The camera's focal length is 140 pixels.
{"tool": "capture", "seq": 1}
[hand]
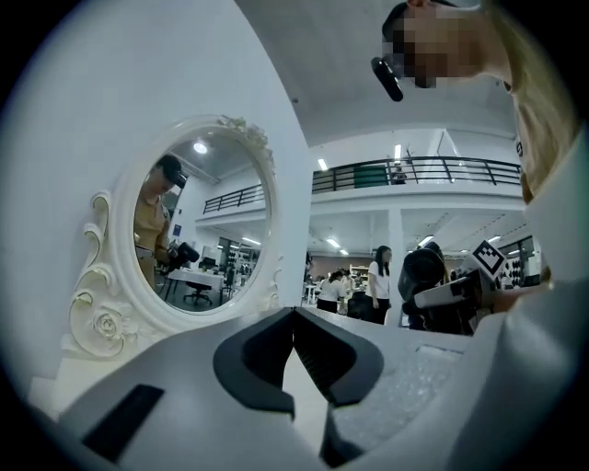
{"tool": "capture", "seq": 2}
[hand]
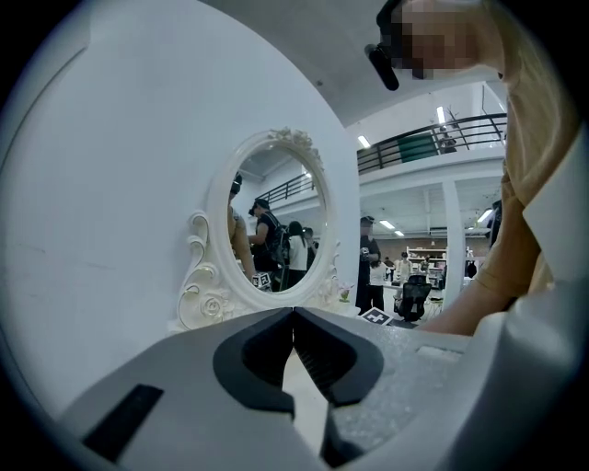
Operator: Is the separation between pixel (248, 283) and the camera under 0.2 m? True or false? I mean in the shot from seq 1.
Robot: false
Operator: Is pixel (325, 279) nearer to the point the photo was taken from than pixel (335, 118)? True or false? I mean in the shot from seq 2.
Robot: true
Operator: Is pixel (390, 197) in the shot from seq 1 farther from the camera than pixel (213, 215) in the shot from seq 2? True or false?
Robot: true
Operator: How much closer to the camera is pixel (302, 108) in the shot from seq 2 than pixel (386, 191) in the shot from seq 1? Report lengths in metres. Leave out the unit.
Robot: 1.68
